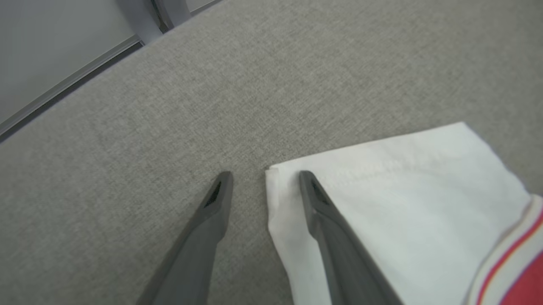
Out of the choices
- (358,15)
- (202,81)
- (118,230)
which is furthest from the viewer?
(358,15)

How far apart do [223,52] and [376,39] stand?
10.3 centimetres

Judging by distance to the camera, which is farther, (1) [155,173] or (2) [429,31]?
(2) [429,31]

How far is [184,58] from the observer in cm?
11.9

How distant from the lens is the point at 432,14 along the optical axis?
149 millimetres

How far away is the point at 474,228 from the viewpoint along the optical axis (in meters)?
0.108

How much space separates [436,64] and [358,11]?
67mm

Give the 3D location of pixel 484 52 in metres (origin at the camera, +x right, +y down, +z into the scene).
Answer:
(0.164, -0.085, 0.147)

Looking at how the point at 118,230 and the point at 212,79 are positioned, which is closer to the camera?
the point at 118,230

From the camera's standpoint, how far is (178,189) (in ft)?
0.323

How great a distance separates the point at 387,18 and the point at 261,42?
0.310ft

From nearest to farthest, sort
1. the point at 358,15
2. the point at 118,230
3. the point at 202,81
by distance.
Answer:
the point at 118,230 → the point at 202,81 → the point at 358,15

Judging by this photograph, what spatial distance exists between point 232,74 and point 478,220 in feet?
0.534

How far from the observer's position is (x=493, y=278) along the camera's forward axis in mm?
111

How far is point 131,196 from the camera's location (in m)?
0.095

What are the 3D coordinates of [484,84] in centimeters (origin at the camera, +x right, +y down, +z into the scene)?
(15.6, -5.7, 14.2)

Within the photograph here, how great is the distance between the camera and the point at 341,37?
0.436 feet

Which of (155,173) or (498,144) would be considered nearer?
(155,173)

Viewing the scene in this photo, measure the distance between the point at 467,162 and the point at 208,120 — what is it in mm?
148

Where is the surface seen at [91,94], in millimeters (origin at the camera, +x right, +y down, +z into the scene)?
(-99, -38, 109)

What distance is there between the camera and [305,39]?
0.425ft

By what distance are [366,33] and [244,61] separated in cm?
8.6

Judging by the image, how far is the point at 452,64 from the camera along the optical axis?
0.463 feet
